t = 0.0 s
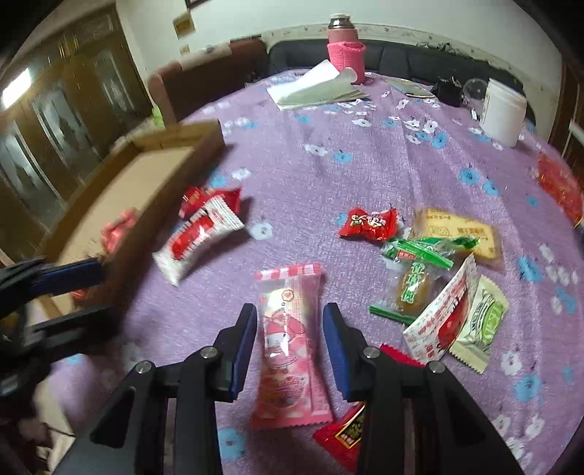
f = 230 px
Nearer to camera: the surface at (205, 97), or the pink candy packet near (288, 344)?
The closer one is the pink candy packet near (288, 344).

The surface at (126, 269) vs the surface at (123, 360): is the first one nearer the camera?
no

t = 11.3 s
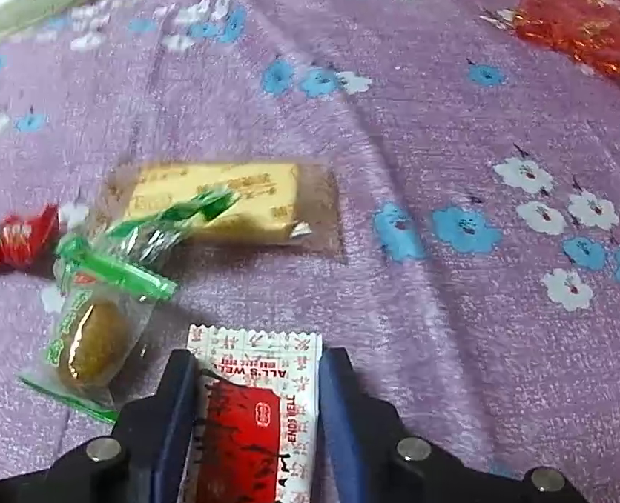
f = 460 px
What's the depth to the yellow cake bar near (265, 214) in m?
The yellow cake bar near (265, 214) sits about 0.156 m away.

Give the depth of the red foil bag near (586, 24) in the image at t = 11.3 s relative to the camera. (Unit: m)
Roughly 0.264 m.

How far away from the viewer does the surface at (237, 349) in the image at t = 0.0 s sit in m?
Looks like 0.082 m.

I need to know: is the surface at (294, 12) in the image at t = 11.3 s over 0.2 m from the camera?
yes

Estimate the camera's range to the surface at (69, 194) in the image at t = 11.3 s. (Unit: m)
Approximately 0.179 m.

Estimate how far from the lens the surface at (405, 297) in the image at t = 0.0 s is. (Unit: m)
Approximately 0.109 m.

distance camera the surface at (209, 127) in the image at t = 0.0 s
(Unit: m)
0.259 m or so.

